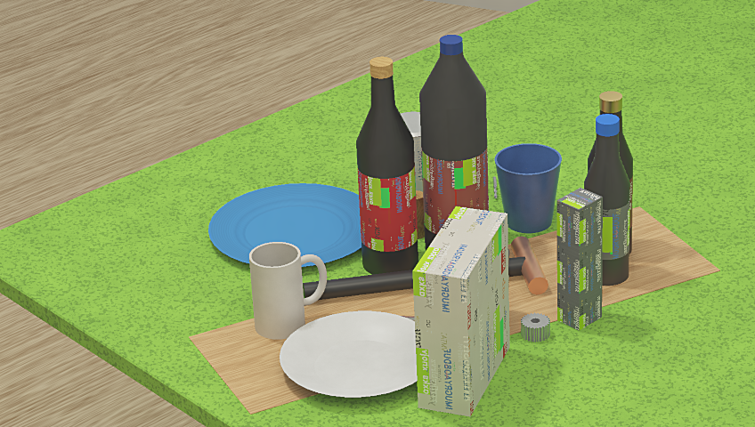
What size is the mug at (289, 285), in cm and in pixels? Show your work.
Physical span ≈ 11.5 cm
Endpoints: (286, 242), (293, 332)
Apparent span = √((293 − 286)² + (332 − 242)²) = 90 px
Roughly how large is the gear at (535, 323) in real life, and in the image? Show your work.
Physical span ≈ 3.8 cm
Endpoints: (535, 313), (535, 342)
Apparent span = 342 − 313 = 29 px
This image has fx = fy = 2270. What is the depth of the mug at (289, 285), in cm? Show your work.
Distance = focal length × physical span ÷ apparent span = 2270 × 11.5 ÷ 90 = 290.1 cm
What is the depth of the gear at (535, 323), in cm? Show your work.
Distance = focal length × physical span ÷ apparent span = 2270 × 3.8 ÷ 29 = 297.4 cm
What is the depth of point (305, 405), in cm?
278.1
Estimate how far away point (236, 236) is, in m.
3.136
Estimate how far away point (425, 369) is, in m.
2.730
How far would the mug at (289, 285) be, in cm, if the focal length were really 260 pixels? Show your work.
Distance = focal length × physical span ÷ apparent span = 260 × 11.5 ÷ 90 = 33.2 cm
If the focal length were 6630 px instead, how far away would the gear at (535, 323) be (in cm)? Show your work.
Distance = focal length × physical span ÷ apparent span = 6630 × 3.8 ÷ 29 = 868.8 cm
